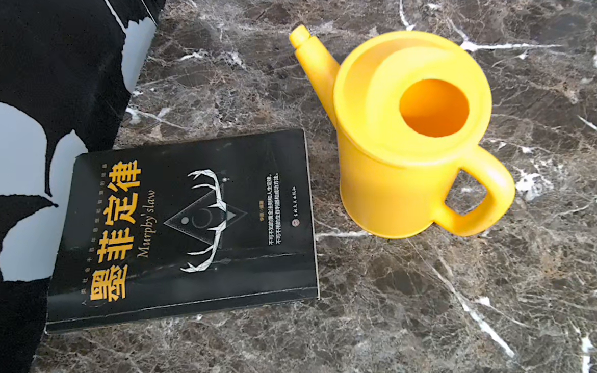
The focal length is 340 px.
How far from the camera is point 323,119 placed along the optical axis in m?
0.35

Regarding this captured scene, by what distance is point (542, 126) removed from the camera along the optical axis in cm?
30.7

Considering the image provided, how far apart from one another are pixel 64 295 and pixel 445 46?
325mm

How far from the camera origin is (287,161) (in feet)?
1.03

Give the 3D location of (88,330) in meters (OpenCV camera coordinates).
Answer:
(-0.163, 0.109, 0.293)

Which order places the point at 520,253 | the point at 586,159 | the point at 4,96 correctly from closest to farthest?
the point at 520,253 → the point at 586,159 → the point at 4,96

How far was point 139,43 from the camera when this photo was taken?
470 millimetres

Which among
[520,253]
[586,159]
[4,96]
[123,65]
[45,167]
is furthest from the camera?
[123,65]

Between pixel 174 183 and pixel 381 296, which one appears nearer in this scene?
pixel 381 296

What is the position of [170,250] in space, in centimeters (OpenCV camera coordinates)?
(-10.1, 5.0, 29.4)

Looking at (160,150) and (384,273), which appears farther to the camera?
(160,150)

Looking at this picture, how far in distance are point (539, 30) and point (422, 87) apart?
26.5cm

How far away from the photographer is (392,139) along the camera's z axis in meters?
0.19

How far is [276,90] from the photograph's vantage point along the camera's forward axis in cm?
37.5

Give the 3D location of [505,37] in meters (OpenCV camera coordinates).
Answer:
(0.229, -0.153, 0.361)

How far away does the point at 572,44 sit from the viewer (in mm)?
343

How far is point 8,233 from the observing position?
316 millimetres

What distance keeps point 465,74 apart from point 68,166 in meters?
0.36

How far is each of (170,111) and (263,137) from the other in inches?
4.49

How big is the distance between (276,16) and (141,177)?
0.23 metres

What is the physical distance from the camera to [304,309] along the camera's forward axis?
271 millimetres

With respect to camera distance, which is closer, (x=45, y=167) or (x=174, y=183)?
(x=174, y=183)

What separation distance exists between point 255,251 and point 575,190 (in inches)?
11.21
